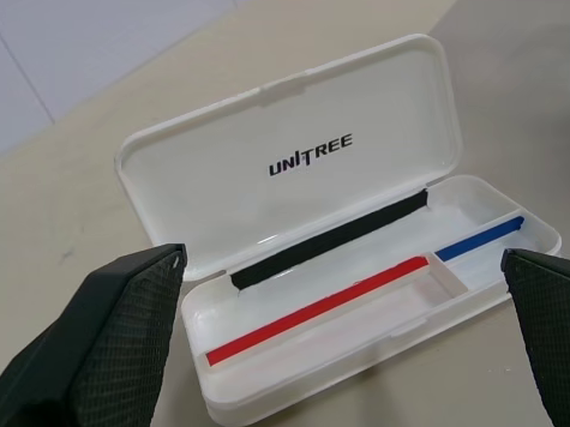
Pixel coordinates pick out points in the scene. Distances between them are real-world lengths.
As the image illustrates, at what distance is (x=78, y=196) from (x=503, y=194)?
359 millimetres

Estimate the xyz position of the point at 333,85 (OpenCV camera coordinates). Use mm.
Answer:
(24, -63, 237)

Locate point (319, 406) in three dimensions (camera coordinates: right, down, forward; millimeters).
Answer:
(15, 86, 206)

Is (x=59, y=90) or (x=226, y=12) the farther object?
(x=226, y=12)

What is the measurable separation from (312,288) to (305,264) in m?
0.019

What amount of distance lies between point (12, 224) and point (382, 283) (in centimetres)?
34.5

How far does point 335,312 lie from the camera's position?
0.797 ft

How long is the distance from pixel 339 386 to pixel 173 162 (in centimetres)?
13.1

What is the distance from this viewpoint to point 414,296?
0.778ft

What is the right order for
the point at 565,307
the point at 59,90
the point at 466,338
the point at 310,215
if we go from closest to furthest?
the point at 565,307 → the point at 466,338 → the point at 310,215 → the point at 59,90

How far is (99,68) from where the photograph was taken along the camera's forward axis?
0.625 metres

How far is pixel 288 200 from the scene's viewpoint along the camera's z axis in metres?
0.264

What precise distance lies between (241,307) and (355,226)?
80 millimetres

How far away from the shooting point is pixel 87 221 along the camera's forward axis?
0.401m

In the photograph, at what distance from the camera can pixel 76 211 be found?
42.0cm

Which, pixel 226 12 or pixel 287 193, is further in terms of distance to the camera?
pixel 226 12

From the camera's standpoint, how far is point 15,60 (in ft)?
1.816

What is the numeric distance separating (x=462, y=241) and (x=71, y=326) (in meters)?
0.218

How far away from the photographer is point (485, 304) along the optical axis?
8.57 inches

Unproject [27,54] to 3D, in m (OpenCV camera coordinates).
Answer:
(-0.292, -0.180, 0.560)

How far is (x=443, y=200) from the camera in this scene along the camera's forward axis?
282mm

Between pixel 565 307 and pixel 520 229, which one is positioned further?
pixel 520 229

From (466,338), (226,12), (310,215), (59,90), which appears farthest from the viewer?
(226,12)
